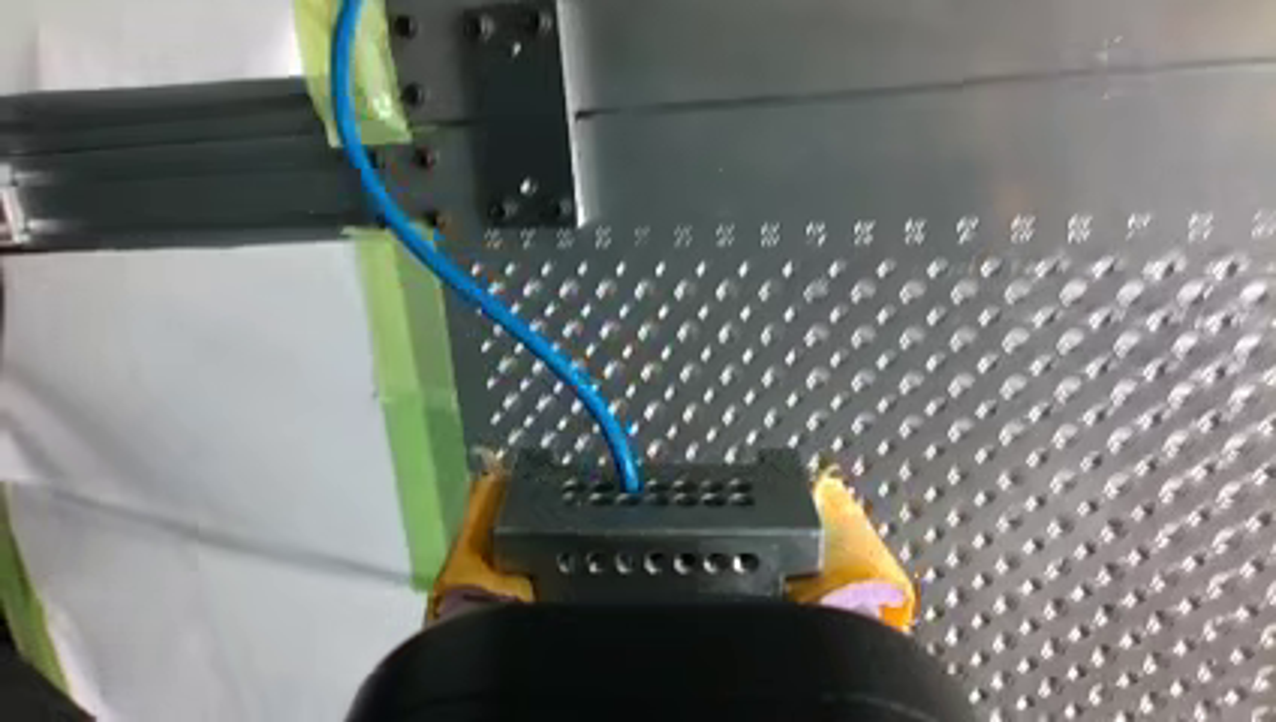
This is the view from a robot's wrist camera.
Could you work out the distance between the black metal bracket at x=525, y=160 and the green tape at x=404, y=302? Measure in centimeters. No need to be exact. 11cm
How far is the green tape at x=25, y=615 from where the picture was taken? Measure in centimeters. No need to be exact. 73cm
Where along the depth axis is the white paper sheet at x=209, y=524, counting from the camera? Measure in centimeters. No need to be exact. 60cm
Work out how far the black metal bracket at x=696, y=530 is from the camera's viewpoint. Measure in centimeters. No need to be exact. 11cm
